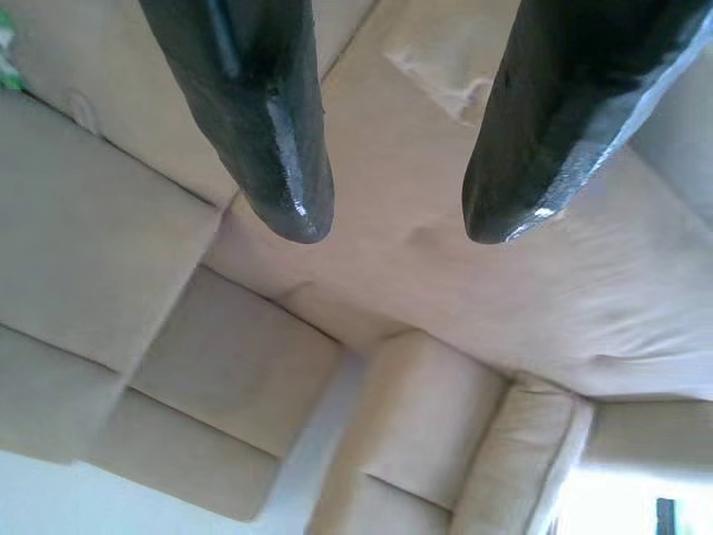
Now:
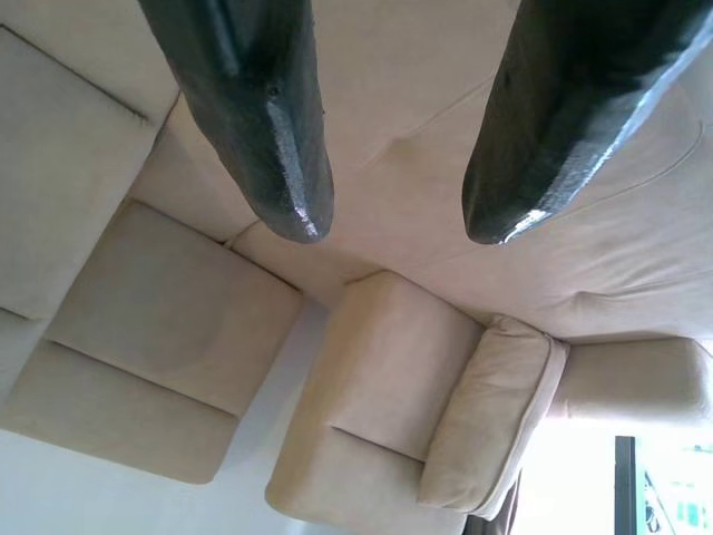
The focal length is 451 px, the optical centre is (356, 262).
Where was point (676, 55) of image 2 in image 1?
on the gripper
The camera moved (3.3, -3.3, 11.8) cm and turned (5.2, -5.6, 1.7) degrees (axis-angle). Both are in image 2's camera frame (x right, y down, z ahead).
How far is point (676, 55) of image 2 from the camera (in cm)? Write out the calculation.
Same point in image 1: it moves with the camera, so can't triangulate
Depth by eye ≈ 5.4 cm
